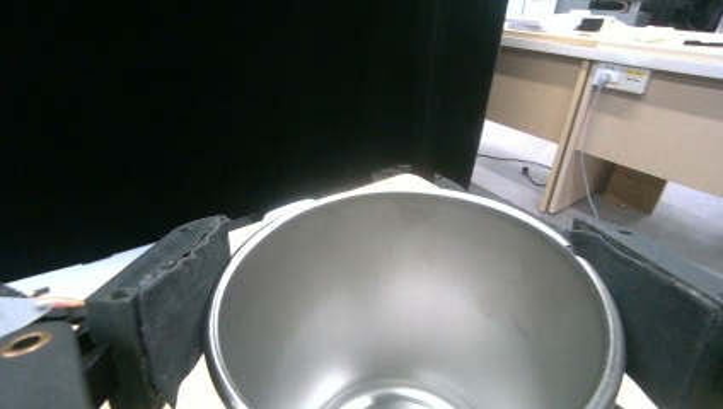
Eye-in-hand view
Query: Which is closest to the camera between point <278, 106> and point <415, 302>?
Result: point <415, 302>
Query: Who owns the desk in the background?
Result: The photo can't show who owns it.
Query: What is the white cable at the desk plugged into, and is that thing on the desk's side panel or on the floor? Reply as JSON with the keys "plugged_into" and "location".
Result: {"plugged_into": "power outlet", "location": "on the desk's side panel"}
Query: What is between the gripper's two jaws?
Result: A round, shiny metal container
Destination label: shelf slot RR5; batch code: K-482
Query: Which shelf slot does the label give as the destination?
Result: RR5
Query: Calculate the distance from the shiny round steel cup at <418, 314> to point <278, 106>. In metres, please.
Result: 0.916 m
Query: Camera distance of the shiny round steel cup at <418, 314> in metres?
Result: 0.115 m
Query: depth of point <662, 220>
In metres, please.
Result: 1.728 m
